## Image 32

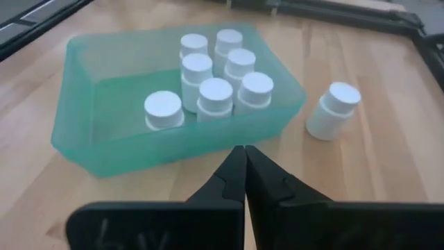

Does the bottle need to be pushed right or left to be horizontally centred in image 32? Left.
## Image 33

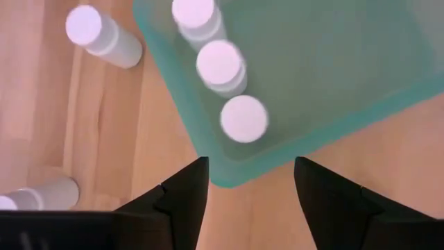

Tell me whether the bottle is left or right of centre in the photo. Left.
